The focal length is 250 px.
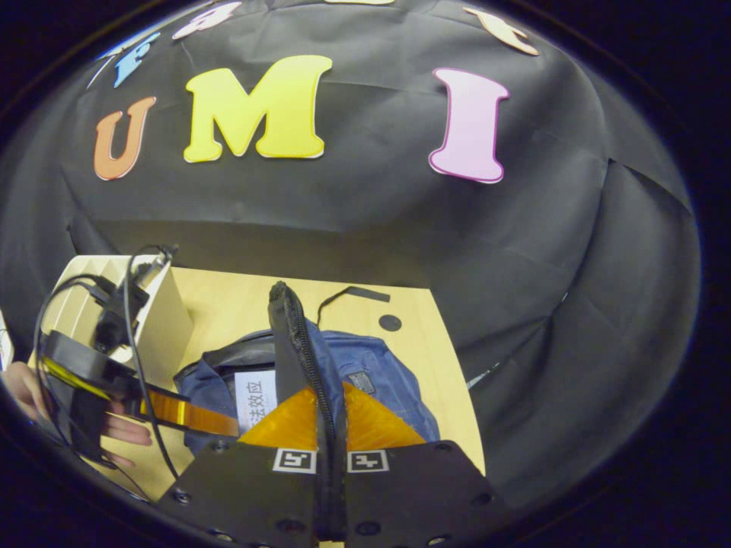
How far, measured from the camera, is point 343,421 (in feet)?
0.310

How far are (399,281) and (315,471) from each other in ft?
2.105

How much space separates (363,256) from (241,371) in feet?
1.358

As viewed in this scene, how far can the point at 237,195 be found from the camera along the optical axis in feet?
1.695

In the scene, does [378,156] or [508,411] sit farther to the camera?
[508,411]

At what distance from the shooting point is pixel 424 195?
51.5 centimetres

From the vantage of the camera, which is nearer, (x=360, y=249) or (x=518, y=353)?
(x=360, y=249)

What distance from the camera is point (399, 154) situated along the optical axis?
46.4 cm

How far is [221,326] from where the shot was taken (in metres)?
0.483

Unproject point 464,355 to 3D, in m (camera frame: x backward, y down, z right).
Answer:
(-0.771, 0.303, 0.350)

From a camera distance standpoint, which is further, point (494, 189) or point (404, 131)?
point (494, 189)

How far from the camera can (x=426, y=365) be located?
0.474 m

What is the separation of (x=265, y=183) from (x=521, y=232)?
622 millimetres

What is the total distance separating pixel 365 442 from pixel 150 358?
397 mm

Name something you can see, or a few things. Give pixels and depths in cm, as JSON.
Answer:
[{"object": "thin strap", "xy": [349, 291], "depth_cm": 66.4}, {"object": "bookshelf", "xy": [166, 327], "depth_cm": 33.6}, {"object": "schoolbag", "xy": [371, 380], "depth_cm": 38.2}]

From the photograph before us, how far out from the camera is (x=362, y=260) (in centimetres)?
63.4

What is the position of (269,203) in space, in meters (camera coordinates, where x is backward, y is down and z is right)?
(-0.531, -0.191, -0.213)

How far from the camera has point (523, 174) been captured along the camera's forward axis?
0.454 metres
